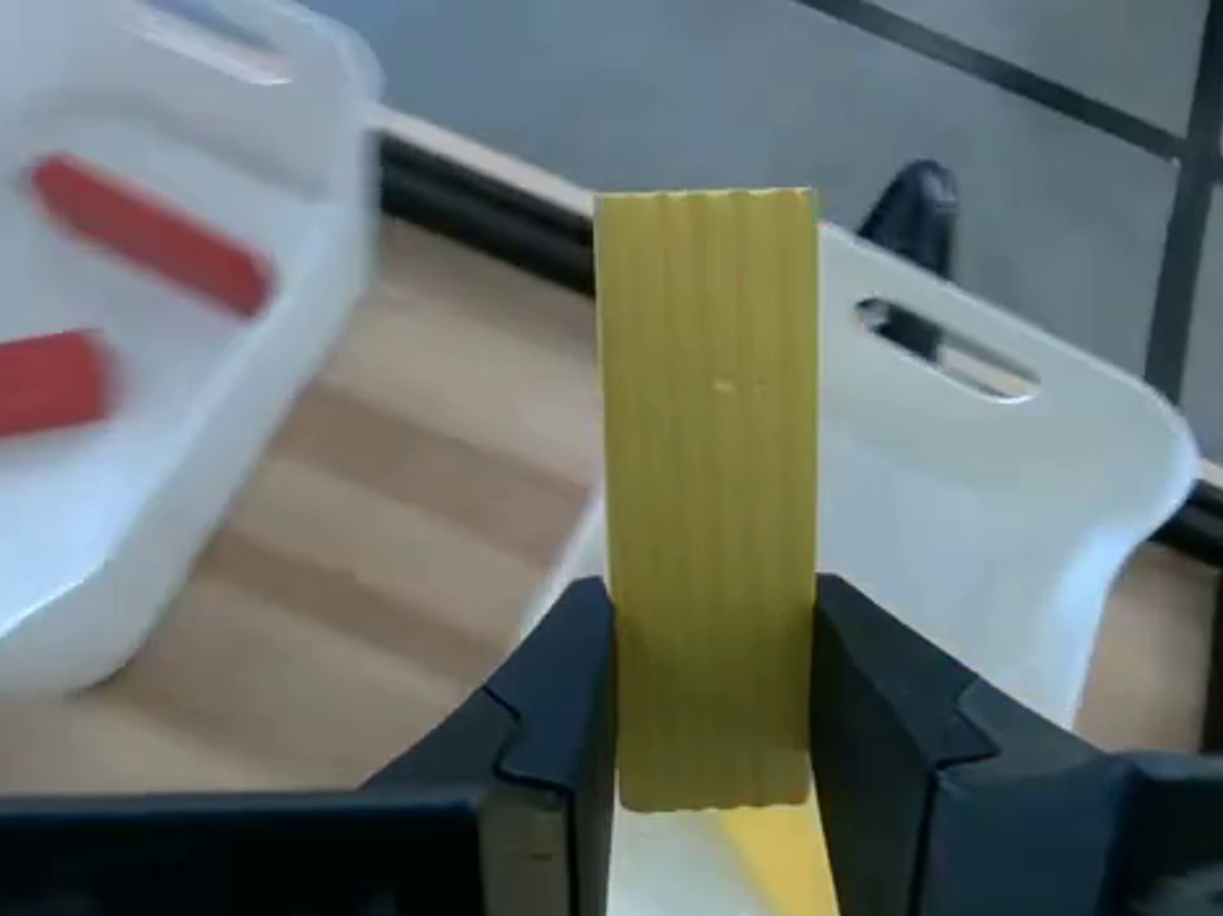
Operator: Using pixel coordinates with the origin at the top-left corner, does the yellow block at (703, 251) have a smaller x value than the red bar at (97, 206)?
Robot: No
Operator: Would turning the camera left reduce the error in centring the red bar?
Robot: Yes
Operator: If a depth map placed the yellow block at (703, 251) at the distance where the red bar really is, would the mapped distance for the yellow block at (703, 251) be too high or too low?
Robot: Too high
